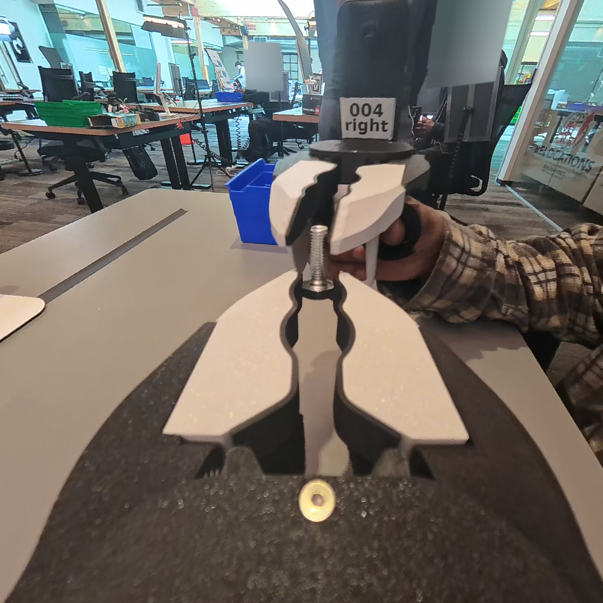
Out of the spot at pixel x=61, y=467 and the spot at pixel x=491, y=179, closest to the camera is the spot at pixel x=61, y=467.
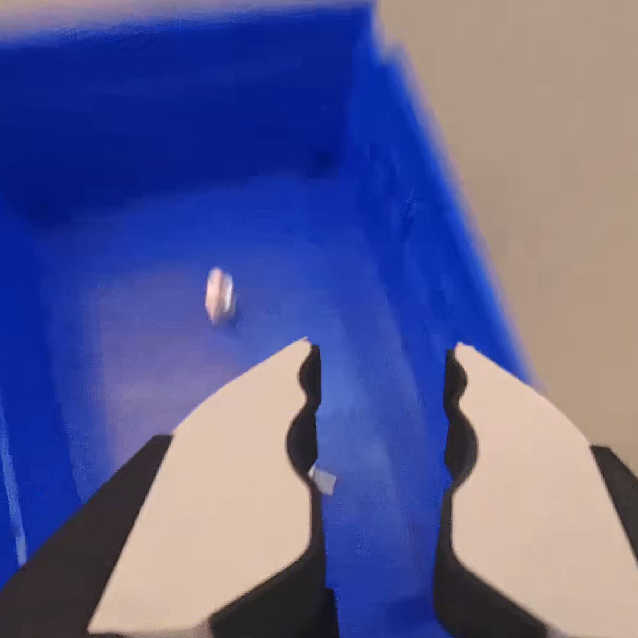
Out of the spot at pixel x=288, y=152 and the spot at pixel x=261, y=45, closest to the camera is the spot at pixel x=261, y=45.
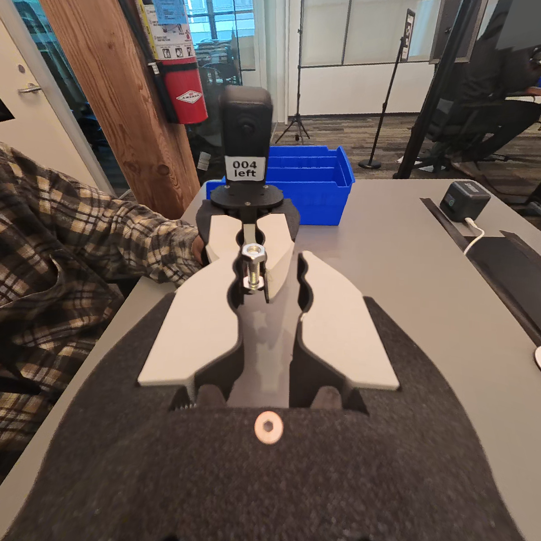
Out of the spot at pixel x=39, y=447 and the spot at pixel x=383, y=66, closest to the camera is the spot at pixel x=39, y=447.
